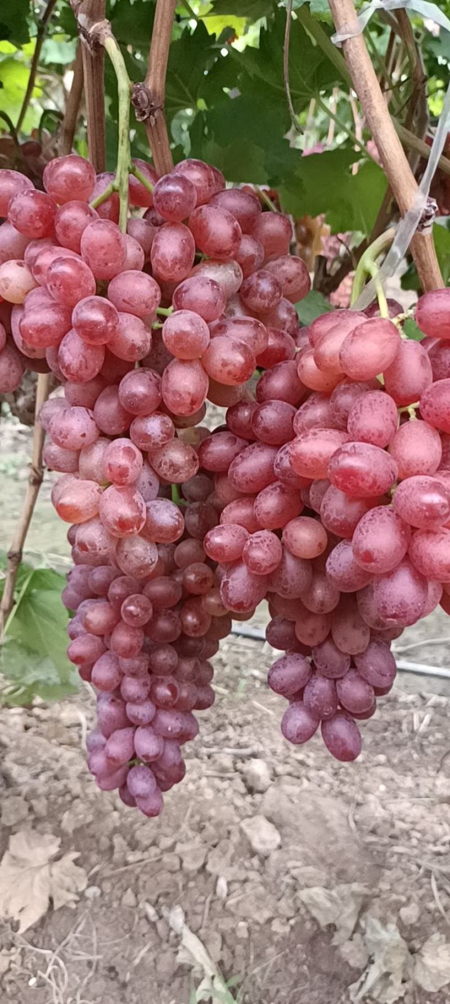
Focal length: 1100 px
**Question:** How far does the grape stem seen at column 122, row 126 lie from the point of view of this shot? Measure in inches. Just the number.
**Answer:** 18.2

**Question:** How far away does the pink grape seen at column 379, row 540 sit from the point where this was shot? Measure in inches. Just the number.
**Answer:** 16.4

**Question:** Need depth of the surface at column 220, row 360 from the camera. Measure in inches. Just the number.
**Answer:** 18.1

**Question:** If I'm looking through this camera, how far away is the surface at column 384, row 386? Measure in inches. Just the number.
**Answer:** 17.1

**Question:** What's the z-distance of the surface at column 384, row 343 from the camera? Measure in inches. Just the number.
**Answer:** 16.4

